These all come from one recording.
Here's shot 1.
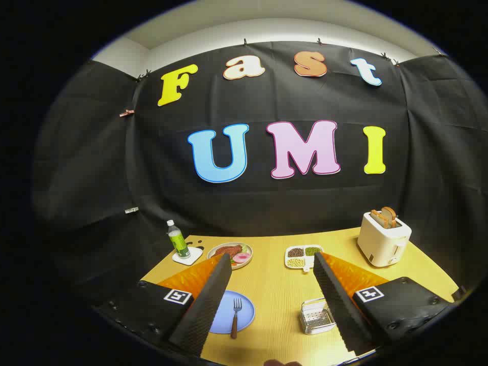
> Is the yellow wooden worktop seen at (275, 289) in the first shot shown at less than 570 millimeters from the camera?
yep
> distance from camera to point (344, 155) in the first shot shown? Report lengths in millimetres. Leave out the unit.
544
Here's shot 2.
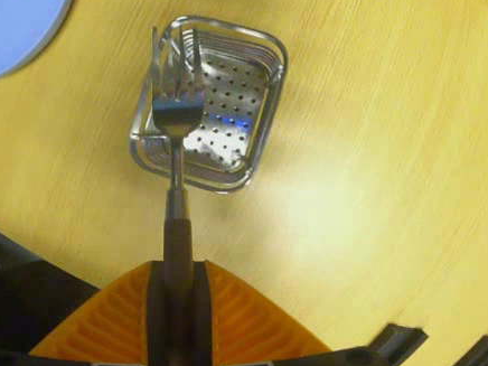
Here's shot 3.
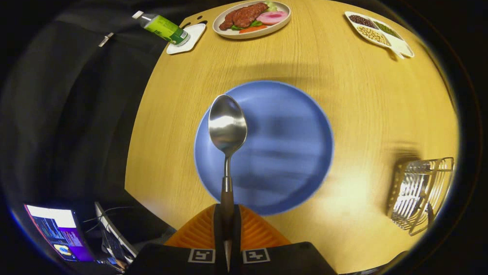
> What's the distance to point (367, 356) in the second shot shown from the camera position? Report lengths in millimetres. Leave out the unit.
81
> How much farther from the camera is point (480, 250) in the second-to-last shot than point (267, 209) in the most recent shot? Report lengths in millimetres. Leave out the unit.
119
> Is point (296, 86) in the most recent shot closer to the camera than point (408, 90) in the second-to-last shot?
yep
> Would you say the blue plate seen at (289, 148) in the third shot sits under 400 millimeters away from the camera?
yep
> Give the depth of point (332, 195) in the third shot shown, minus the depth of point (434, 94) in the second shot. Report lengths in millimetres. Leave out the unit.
-106
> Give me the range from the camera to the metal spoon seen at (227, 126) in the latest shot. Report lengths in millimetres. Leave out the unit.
160
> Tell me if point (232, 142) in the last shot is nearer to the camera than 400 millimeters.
yep
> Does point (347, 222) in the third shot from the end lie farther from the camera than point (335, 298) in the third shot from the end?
yep
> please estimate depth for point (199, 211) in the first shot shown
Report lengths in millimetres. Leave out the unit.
719
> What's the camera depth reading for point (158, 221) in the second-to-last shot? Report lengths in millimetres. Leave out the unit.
312
